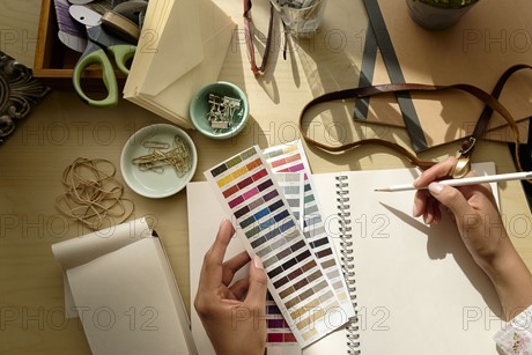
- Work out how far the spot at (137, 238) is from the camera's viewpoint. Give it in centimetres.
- approx. 74.8 cm
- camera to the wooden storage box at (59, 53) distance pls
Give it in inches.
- approx. 29.9 in
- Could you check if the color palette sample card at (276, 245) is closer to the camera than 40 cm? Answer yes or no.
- no
